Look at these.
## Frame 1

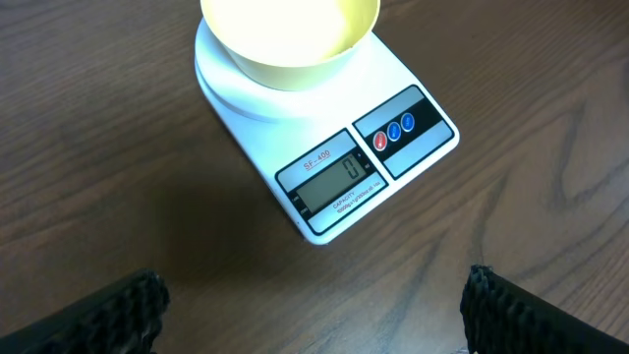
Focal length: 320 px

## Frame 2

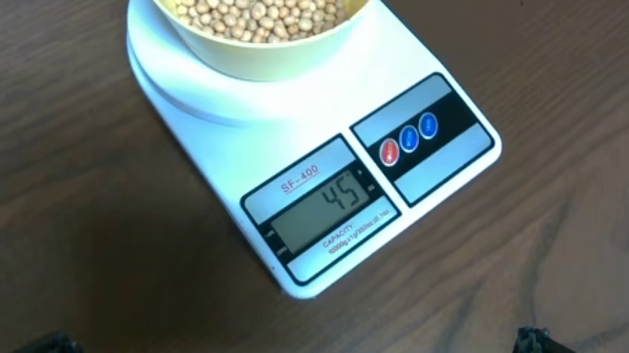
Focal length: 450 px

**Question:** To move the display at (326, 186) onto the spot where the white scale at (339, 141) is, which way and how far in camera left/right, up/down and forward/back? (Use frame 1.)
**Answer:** Right 0.4 in, up 1.3 in, forward 0.4 in

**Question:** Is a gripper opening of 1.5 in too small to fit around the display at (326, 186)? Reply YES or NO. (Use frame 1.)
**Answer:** NO

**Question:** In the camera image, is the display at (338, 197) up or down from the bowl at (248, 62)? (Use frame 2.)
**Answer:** Down

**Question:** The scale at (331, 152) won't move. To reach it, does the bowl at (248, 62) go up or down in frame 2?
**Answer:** Down

